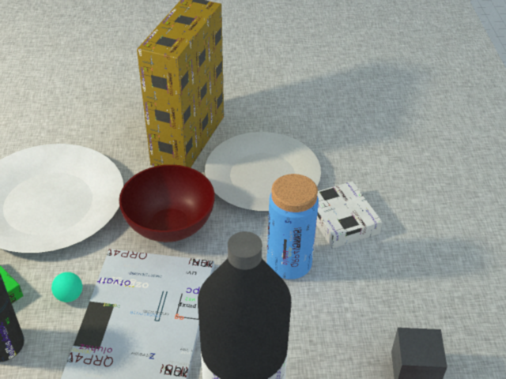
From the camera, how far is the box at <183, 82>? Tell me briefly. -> Maybe 1018 mm.
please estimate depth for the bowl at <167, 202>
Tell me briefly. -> 1078 mm from the camera.
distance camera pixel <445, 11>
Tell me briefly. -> Estimated at 1494 mm.
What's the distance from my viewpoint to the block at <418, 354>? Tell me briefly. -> The depth is 841 mm.
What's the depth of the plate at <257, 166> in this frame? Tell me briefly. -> Maybe 1140 mm.
